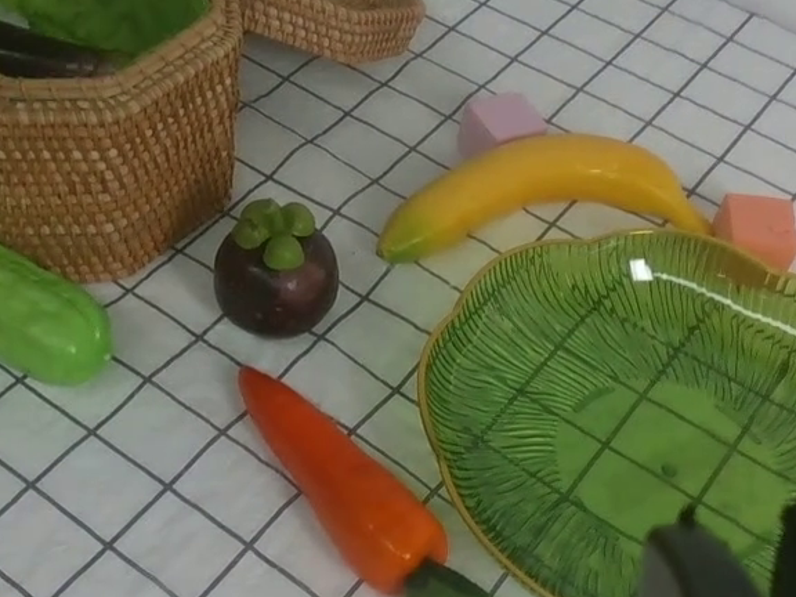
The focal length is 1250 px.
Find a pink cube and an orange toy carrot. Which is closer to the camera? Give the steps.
Pink cube: at (499, 116), depth ≈ 72.4 cm
Orange toy carrot: at (389, 538), depth ≈ 52.5 cm
Depths: 52.5 < 72.4
Closer to the camera: orange toy carrot
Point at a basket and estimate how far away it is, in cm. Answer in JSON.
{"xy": [75, 165], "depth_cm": 59.2}
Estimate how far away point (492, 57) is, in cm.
81.6
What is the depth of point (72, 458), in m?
0.585
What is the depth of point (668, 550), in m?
0.104
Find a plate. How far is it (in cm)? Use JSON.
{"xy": [658, 379], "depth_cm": 64.0}
